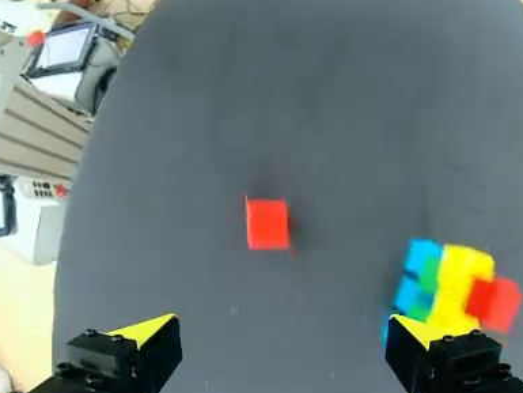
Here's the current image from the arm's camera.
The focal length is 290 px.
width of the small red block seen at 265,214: 29 mm
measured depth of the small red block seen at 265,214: 205 mm
